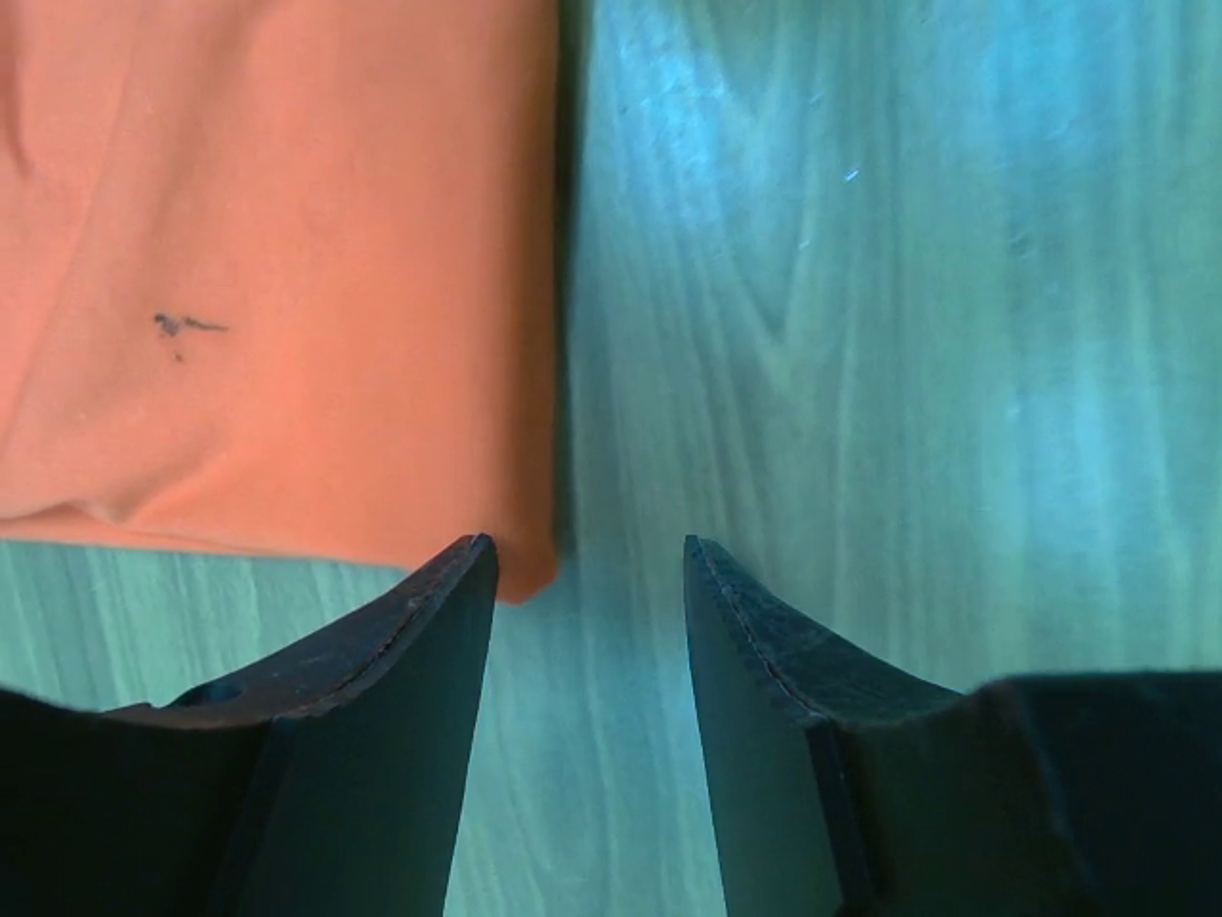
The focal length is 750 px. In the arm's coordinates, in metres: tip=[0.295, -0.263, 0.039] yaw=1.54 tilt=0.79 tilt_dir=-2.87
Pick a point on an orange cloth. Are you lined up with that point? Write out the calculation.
Orange cloth: at (277, 344)
Spot straight below the gripper: (615, 529)
Error right in the picture ≈ -0.071 m
Error up in the picture ≈ 0.042 m
Picture right, in the arm's axes = (cos(yaw), sin(yaw)) = (cos(1.54), sin(1.54)) = (0.031, 1.000)
Picture up, in the arm's axes = (-sin(yaw), cos(yaw)) = (-1.000, 0.031)
Move = error right × picture right + error up × picture up = -0.071 × (0.031, 1.000) + 0.042 × (-1.000, 0.031) = (-0.044, -0.070) m
New position = tip + move = (0.295, -0.263) + (-0.044, -0.070) = (0.251, -0.333) m
Length of the move = √((-0.044)² + (-0.070)²) = 0.083 m
Lined up (within 0.02 m)? 0.083 ≥ 0.02, so no
